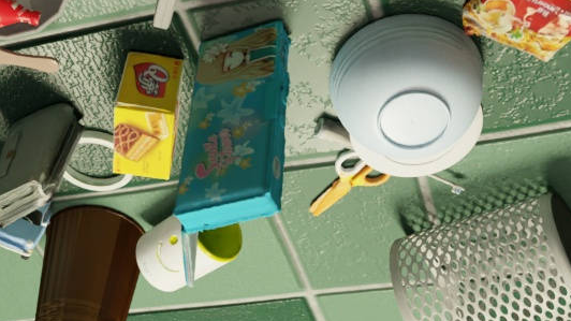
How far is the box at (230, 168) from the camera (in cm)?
93.0
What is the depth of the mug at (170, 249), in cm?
117.7
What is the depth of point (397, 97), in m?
0.906
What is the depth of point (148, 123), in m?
0.992
